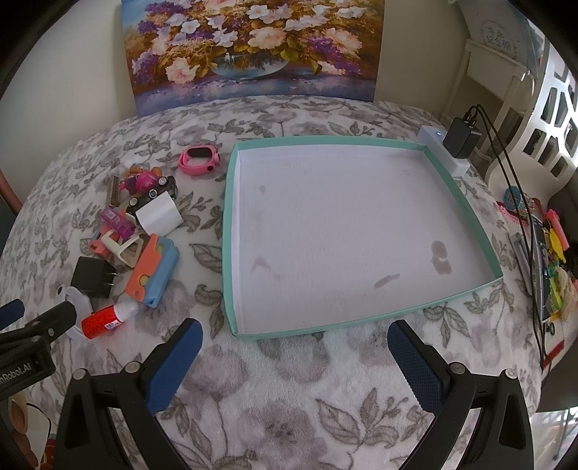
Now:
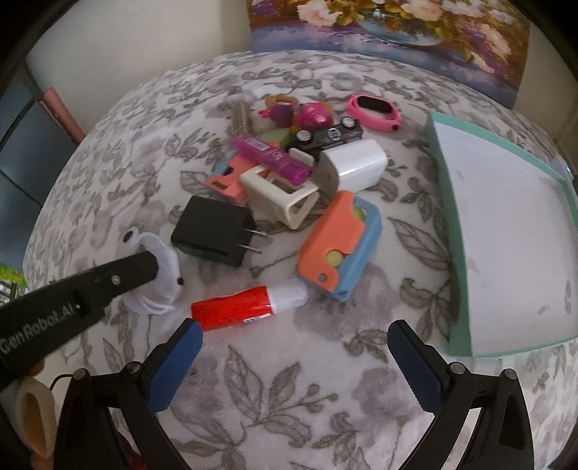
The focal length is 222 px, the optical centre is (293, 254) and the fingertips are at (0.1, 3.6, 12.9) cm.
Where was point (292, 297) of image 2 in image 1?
[129, 310]
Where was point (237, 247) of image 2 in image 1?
[103, 285]
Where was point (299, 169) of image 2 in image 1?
[125, 227]
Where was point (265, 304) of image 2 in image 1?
[114, 317]
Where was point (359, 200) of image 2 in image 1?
[161, 238]
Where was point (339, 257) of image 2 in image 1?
[146, 279]
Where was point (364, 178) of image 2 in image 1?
[165, 222]
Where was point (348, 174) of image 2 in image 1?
[148, 224]
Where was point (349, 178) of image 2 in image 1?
[152, 226]
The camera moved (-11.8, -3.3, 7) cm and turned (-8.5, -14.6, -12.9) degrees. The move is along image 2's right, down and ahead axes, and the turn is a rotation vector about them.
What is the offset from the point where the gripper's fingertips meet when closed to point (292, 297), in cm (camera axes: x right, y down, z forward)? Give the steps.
Match in image 1: (129, 310)
Lens distortion: too large to triangulate
Depth ≈ 13.4 cm
Right of the camera = (x - centre x) · depth / focal length = (292 - 293) · 13.4 / 222 = -0.1 cm
Down from the camera = (y - centre y) · depth / focal length = (297 - 254) · 13.4 / 222 = 2.6 cm
Offset = (right, down, depth) - fingertips = (-0.1, 2.6, 13.4) - (0.1, 3.6, 12.9) = (-0.2, -1.0, 0.5) cm
Between the fingers? maybe
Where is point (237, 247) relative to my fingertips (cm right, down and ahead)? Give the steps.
Match in image 1: (103, 285)
Lens distortion: too large to triangulate
Depth ≈ 14.6 cm
Right of the camera = (x - centre x) · depth / focal length = (237 - 293) · 14.6 / 222 = -3.7 cm
Down from the camera = (y - centre y) · depth / focal length = (247 - 254) · 14.6 / 222 = -0.5 cm
Offset = (right, down, depth) - fingertips = (-3.7, -0.5, 14.6) - (0.1, 3.6, 12.9) = (-3.8, -4.1, 1.7) cm
Between the fingers? no
